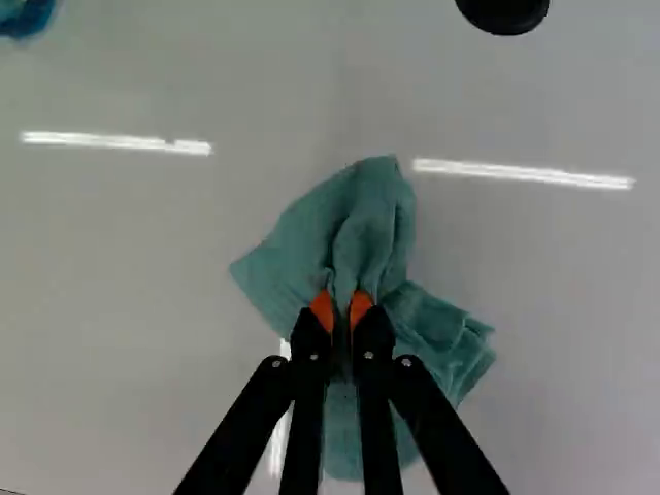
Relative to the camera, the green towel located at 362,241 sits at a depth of 16 cm.
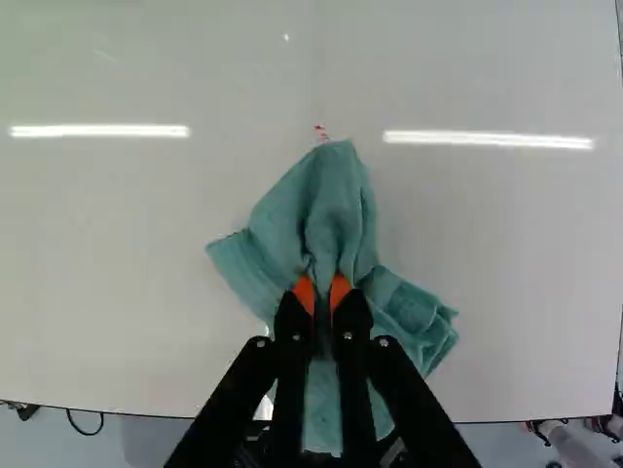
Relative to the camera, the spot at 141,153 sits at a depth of 20 cm.
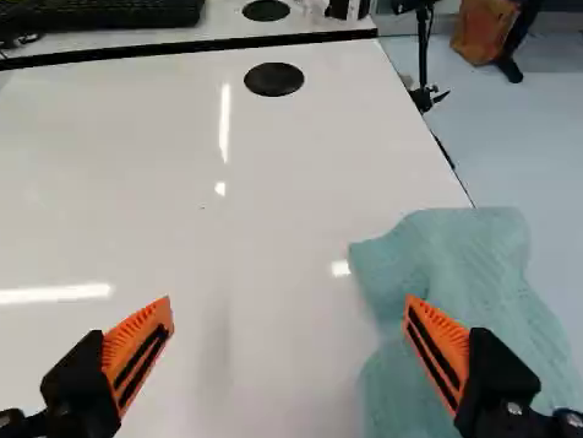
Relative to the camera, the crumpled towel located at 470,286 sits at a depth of 21 cm.
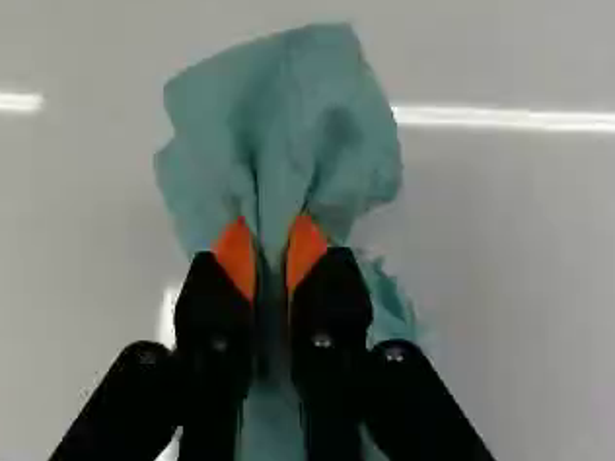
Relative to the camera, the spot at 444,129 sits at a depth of 32 cm.
